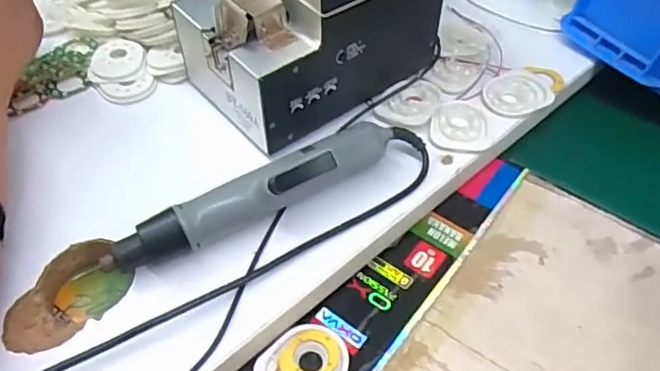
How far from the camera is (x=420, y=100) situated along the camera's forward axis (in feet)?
1.557

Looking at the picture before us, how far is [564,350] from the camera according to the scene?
37.1 centimetres

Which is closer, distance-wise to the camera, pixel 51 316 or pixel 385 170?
pixel 51 316

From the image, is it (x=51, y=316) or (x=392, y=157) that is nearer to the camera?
(x=51, y=316)

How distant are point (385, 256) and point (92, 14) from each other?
37.4 centimetres

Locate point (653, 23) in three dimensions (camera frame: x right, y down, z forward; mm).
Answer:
(270, -136, 467)

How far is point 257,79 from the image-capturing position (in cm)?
38.3

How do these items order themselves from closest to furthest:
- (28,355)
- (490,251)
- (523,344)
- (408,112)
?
1. (28,355)
2. (523,344)
3. (490,251)
4. (408,112)

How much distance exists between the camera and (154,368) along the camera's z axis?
325mm

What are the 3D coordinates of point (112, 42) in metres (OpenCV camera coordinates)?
(-0.202, -0.132, 0.519)

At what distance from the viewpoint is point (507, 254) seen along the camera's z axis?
41.7 cm

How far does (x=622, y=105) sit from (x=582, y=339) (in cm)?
26.8

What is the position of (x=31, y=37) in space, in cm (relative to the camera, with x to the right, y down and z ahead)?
(-24.4, -12.1, 45.6)

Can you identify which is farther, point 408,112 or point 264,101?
point 408,112

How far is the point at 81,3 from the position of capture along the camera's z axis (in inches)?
22.37

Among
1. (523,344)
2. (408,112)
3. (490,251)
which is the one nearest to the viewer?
(523,344)

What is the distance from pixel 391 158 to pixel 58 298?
259 millimetres

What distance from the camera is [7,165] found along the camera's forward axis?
43.5 centimetres

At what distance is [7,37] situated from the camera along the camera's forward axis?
43.1 centimetres

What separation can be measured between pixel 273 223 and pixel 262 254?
0.026 metres

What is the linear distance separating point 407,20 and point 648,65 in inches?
8.58

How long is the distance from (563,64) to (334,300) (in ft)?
1.016

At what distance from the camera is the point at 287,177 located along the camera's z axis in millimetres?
373
